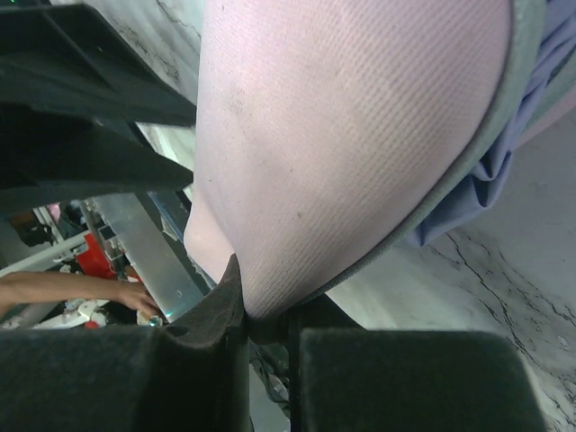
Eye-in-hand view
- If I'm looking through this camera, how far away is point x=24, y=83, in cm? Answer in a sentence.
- Point x=24, y=83 has a depth from the camera of 13.7 centimeters.
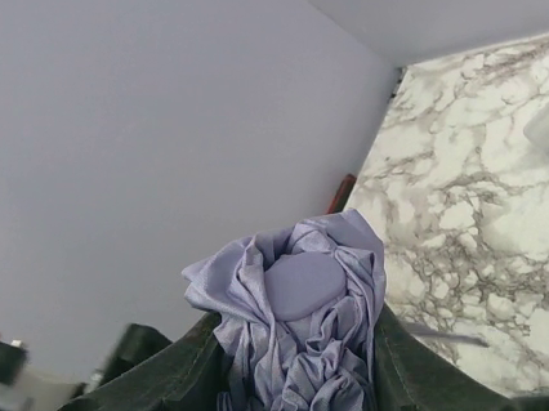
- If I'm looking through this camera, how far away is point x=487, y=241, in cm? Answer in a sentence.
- Point x=487, y=241 has a depth from the camera of 56.4 centimeters.
